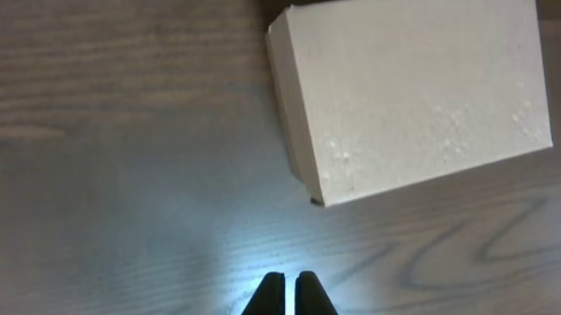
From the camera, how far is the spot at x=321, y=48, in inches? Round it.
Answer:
10
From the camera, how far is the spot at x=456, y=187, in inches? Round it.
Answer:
16
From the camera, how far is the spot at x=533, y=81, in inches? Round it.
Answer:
11
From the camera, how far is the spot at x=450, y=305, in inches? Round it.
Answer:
16
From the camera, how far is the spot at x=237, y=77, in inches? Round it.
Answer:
13
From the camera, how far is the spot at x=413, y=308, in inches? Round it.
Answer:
16
